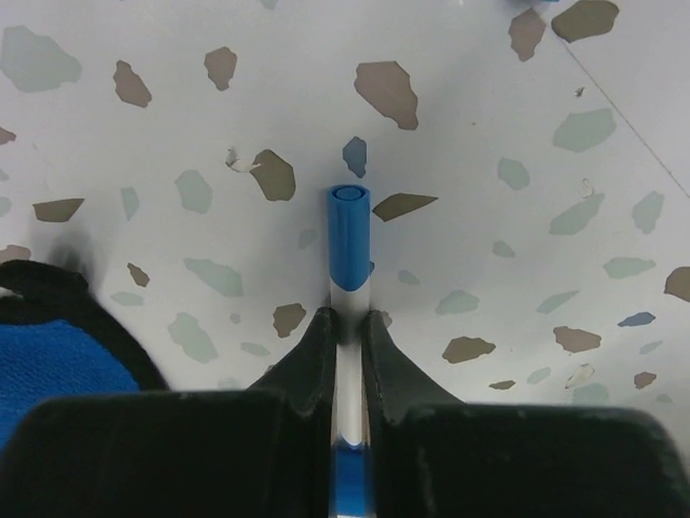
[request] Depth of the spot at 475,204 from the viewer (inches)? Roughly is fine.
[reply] 5 inches
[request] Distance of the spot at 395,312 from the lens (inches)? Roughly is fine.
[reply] 6 inches
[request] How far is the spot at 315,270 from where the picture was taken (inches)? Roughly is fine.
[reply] 6 inches
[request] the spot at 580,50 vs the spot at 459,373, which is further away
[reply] The spot at 459,373
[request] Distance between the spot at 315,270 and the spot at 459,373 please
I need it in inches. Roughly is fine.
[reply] 3 inches
